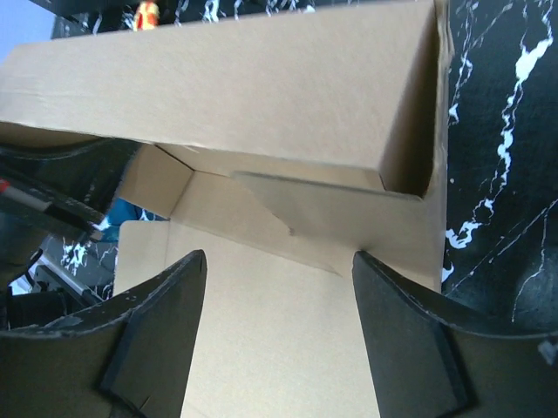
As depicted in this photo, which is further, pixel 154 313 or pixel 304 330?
pixel 304 330

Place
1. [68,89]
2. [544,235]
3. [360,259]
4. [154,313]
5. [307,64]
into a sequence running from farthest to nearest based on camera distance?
[544,235]
[68,89]
[360,259]
[307,64]
[154,313]

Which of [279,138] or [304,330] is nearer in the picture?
[279,138]

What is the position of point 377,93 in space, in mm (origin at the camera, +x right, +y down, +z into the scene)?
(27, -34, 96)

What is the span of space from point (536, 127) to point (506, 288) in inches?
4.21

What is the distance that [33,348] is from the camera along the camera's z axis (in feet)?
0.15

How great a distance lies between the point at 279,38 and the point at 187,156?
0.22m

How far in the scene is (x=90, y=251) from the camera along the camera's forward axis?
48.3 cm

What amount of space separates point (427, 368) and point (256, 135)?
7.9cm

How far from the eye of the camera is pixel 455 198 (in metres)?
0.24

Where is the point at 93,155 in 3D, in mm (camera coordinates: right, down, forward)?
(-147, -45, 264)

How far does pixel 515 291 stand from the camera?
0.719ft

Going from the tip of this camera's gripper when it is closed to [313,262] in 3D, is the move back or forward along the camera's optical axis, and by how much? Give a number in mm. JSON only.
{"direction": "forward", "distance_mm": 132}

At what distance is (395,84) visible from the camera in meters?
0.09

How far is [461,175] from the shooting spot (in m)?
0.24

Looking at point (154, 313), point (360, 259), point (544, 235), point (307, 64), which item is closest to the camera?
point (154, 313)

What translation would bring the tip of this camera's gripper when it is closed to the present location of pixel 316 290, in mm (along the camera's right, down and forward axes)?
(30, 44, 129)

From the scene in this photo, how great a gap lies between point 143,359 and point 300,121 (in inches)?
3.03

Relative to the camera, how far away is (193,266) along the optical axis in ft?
0.41

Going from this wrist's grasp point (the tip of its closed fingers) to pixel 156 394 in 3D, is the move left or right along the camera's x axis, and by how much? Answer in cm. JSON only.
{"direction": "left", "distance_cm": 3.2}

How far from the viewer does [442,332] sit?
67 millimetres

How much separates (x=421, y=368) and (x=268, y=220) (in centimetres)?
23.4

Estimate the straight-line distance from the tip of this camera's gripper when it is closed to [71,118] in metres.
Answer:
0.12

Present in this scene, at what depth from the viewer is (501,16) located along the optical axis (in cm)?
23.4

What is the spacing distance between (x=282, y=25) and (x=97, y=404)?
12.6 centimetres

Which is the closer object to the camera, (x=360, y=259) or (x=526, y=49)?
(x=360, y=259)

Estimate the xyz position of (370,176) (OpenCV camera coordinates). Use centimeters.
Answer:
(2.4, -1.0, 9.3)
